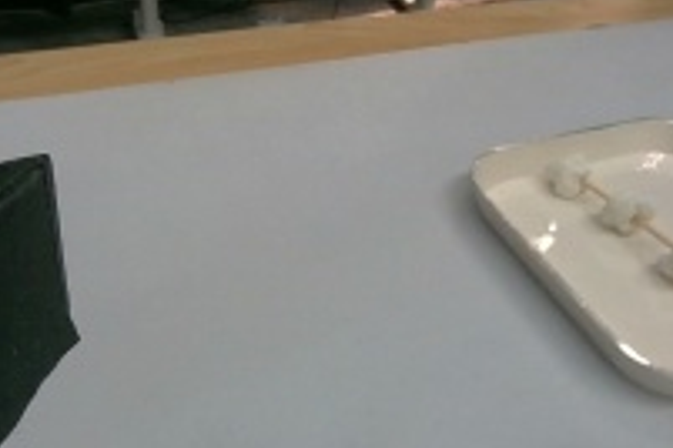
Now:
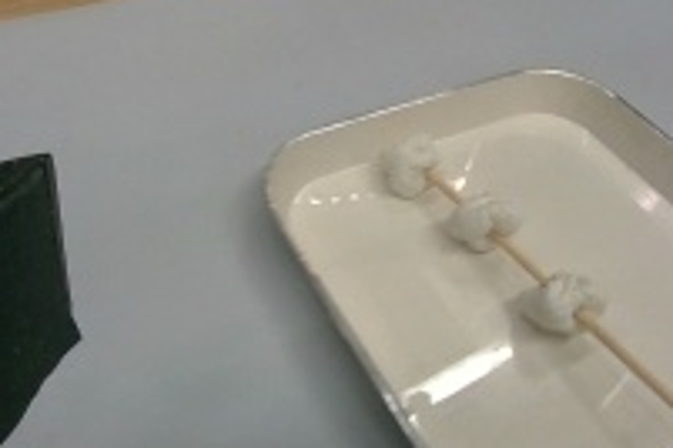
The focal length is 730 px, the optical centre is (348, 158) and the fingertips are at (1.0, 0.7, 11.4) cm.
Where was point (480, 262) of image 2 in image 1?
[626, 241]
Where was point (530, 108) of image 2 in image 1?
[652, 146]
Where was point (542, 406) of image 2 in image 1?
out of view
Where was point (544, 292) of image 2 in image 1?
out of view
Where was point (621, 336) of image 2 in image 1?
out of view
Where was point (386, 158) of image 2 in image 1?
[552, 170]
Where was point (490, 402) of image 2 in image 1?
[642, 321]
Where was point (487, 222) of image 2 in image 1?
[632, 209]
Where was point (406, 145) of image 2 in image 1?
[568, 159]
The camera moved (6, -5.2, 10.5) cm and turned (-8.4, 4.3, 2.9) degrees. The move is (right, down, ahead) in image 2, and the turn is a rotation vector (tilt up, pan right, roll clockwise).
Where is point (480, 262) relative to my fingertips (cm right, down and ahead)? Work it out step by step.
In image 1: (626, 241)
Lens distortion: small
Corrected for the turn = (626, 241) rotated by (8.4, -4.3, -2.9) degrees = (565, 121)
Disparity in y = 121 − 262 = -141 px
Pixels from centre = 121 − 158 = -37 px
Depth = (focal length × move down − pixels from centre × move ahead) / disparity = (730 × (-5.2) − (-37) × 10.5) / (-141) = (-3796 − (-388.5)) / (-141) = -3407.5 / (-141) = 24.2 cm
Right of the camera = (x − centre x) × depth / focal length = (480 − 348) × 24.2 / 730 = 4.4 cm
Down from the camera = (y − centre y) × depth / focal length = (262 − 158) × 24.2 / 730 = 3.4 cm
From the fingertips = (right, down, depth) − fingertips = (4.4, 3.4, 24.2) − (1.0, 0.7, 11.4) = (3.4, 2.7, 12.8) cm
Is that point where the fingertips would close? no
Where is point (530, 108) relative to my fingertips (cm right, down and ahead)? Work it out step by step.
In image 1: (652, 146)
Lens distortion: small
Corrected for the turn = (652, 146) rotated by (8.4, -4.3, -2.9) degrees = (590, 26)
Disparity in y = 26 − 108 = -82 px
Pixels from centre = 26 − 158 = -132 px
Depth = (focal length × move down − pixels from centre × move ahead) / disparity = (730 × (-5.2) − (-132) × 10.5) / (-82) = (-3796 − (-1386)) / (-82) = -2410 / (-82) = 29.4 cm
Right of the camera = (x − centre x) × depth / focal length = (530 − 348) × 29.4 / 730 = 7.3 cm
Down from the camera = (y − centre y) × depth / focal length = (108 − 158) × 29.4 / 730 = -2.0 cm
From the fingertips = (right, down, depth) − fingertips = (7.3, -2.0, 29.4) − (1.0, 0.7, 11.4) = (6.3, -2.7, 18.0) cm
Is that point where the fingertips would close? no
